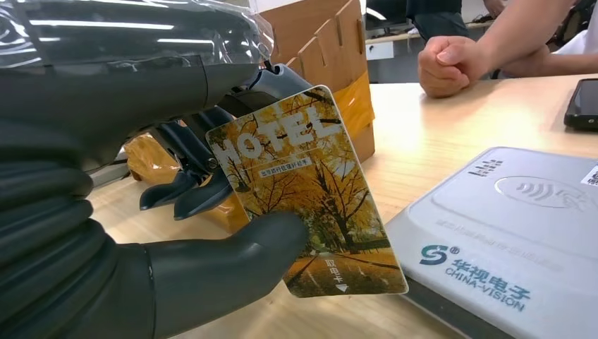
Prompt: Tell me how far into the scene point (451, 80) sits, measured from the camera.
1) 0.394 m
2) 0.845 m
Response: 1)

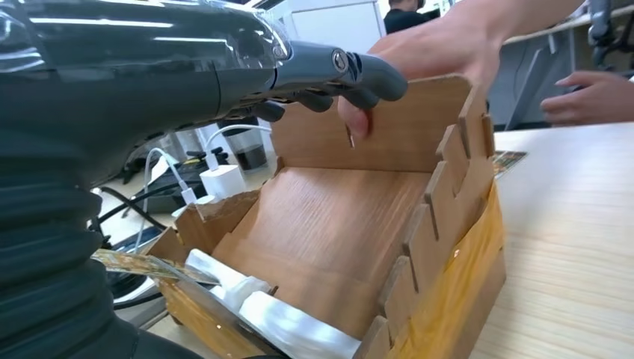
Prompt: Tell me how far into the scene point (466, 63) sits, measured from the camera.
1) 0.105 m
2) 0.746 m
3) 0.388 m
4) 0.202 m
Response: 4)

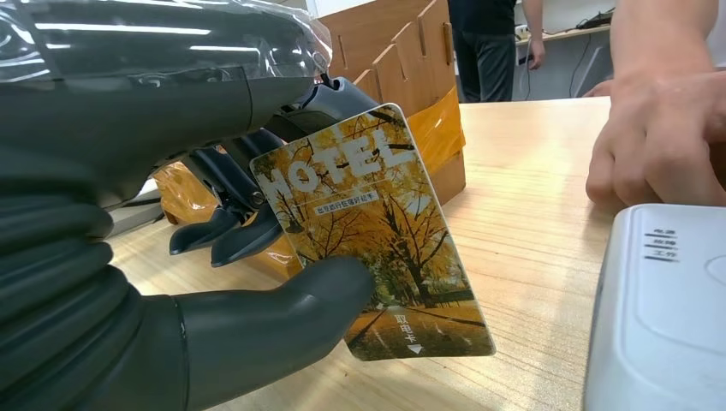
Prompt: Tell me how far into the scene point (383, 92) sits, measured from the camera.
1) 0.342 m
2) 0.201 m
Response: 2)

